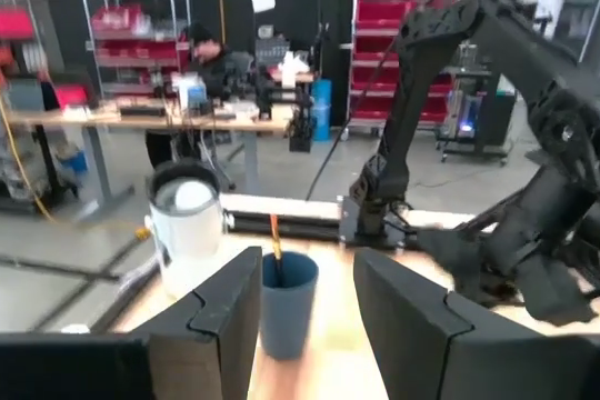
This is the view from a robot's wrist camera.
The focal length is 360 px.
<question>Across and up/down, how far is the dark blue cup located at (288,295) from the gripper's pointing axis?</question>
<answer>1 mm to the right, then 175 mm down.</answer>
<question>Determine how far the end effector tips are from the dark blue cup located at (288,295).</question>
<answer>Roughly 299 mm.</answer>
